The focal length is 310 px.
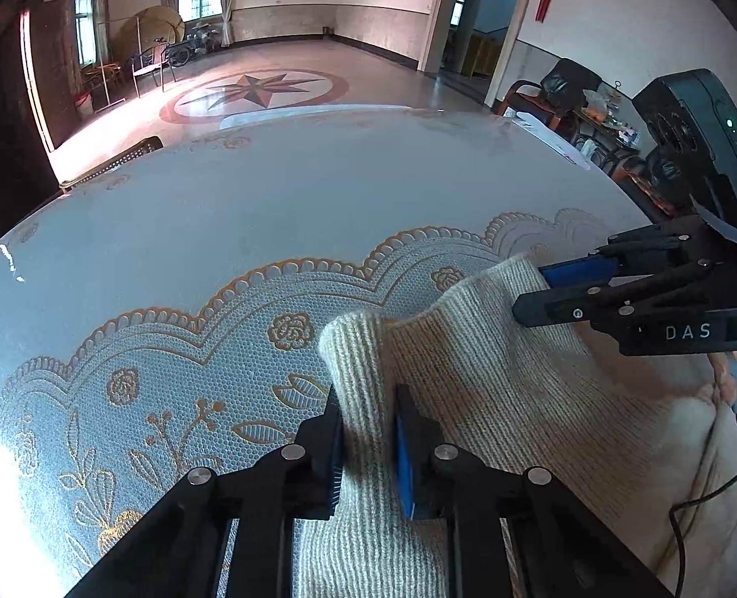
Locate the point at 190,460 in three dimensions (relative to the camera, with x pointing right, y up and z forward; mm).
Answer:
(-77, -69, 104)

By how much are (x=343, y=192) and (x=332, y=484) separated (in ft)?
0.63

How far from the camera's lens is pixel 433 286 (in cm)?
17.6

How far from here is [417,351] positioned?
0.14 metres

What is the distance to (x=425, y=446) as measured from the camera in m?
0.08

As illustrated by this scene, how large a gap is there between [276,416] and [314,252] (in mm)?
96

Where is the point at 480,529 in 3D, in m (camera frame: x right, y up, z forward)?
(0.023, -0.047, 0.048)

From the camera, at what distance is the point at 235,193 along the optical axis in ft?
0.67

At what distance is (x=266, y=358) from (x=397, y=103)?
3.07 m

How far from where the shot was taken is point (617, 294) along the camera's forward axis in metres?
0.09

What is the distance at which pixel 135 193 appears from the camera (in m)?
0.20

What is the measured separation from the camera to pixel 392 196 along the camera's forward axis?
22.1 centimetres

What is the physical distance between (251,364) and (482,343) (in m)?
0.11

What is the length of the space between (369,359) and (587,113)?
115.86 inches

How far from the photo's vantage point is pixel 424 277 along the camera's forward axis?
7.04 inches

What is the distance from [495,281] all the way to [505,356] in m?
0.04

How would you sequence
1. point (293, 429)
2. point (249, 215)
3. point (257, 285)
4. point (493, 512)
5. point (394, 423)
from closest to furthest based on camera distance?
point (493, 512)
point (394, 423)
point (293, 429)
point (257, 285)
point (249, 215)

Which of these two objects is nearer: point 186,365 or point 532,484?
point 532,484

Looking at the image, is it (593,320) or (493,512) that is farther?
(593,320)

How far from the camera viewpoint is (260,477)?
0.212 feet

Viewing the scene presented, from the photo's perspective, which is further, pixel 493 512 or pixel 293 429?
pixel 293 429

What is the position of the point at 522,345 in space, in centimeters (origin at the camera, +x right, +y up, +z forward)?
(7.8, -2.3, 14.2)

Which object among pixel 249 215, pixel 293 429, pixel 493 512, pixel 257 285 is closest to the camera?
pixel 493 512
